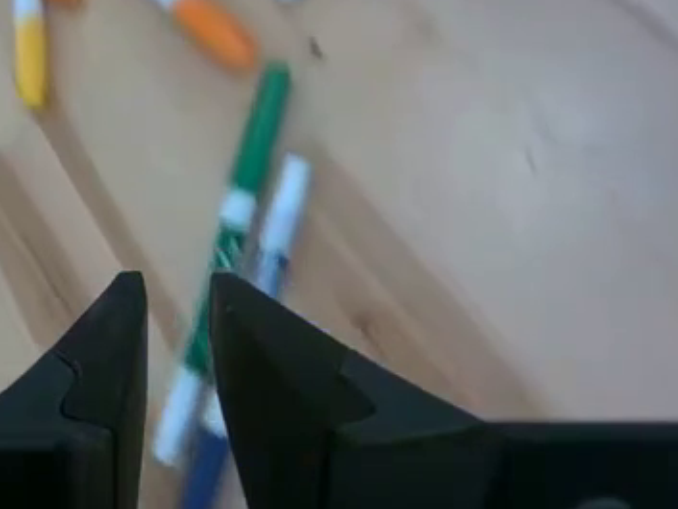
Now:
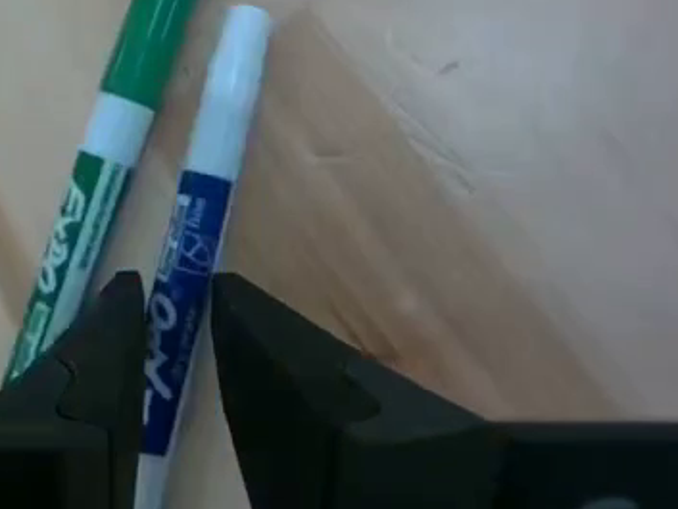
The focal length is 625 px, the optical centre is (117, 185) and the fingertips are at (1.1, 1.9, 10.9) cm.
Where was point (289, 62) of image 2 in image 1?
[321, 183]
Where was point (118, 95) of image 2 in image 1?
[242, 187]
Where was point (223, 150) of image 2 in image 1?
[281, 235]
